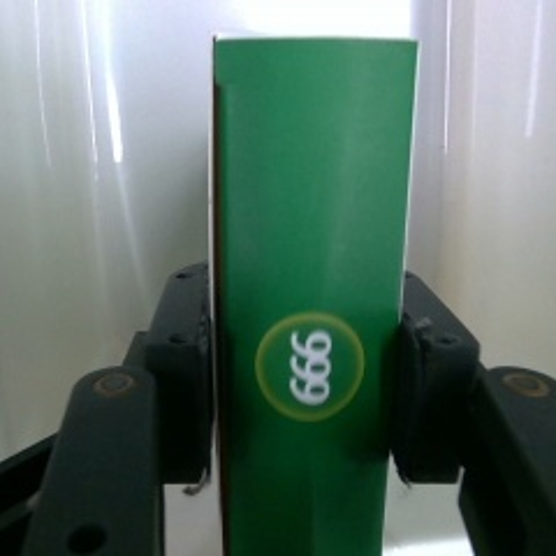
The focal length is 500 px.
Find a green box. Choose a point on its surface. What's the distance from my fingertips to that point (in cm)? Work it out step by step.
Where the fingertips would meet: at (288, 316), depth ≈ 11.2 cm
Green box: at (313, 116), depth ≈ 7.4 cm
Ahead = object depth - fingertip depth = 7.4 - 11.2 = -3.8 cm
Right of the fingertips ≈ 0.1 cm
Down from the fingertips ≈ -3.2 cm
Distance = √(ahead² + right² + down²) = √((-3.8)² + 0.1² + (-3.2)²) = 5.0 cm
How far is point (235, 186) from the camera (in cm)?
7.7
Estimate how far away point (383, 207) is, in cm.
7.8
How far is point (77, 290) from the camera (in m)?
0.21
